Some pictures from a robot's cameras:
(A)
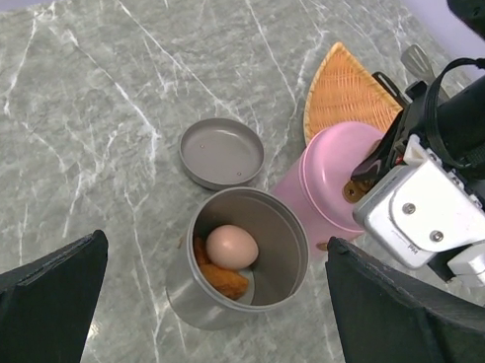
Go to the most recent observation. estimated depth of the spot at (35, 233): 416 millimetres
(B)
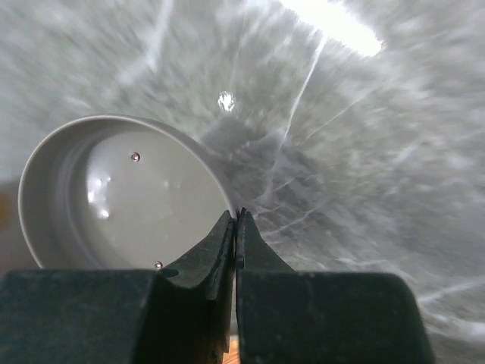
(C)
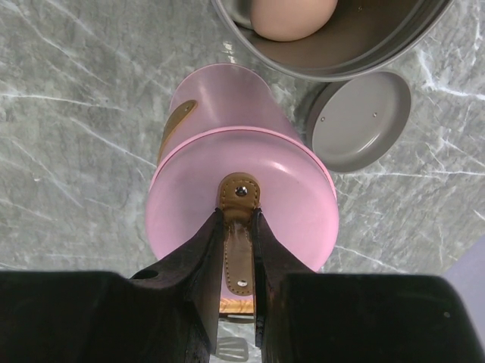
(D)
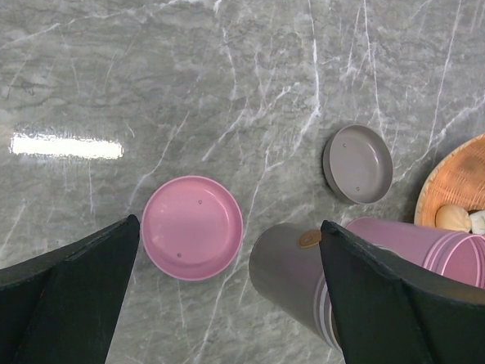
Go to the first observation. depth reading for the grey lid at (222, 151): 526 millimetres
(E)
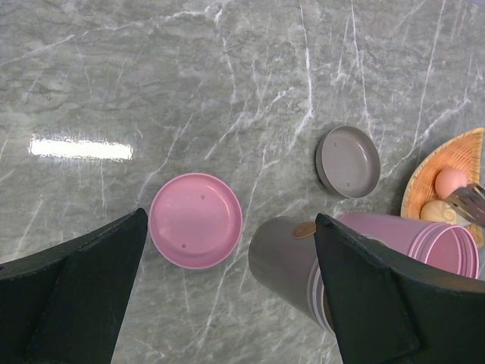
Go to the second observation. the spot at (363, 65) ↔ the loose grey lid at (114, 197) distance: 147 millimetres
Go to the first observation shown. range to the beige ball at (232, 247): 395 millimetres
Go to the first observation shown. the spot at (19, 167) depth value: 443 millimetres
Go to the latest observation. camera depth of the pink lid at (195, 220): 367 millimetres
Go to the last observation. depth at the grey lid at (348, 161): 462 millimetres
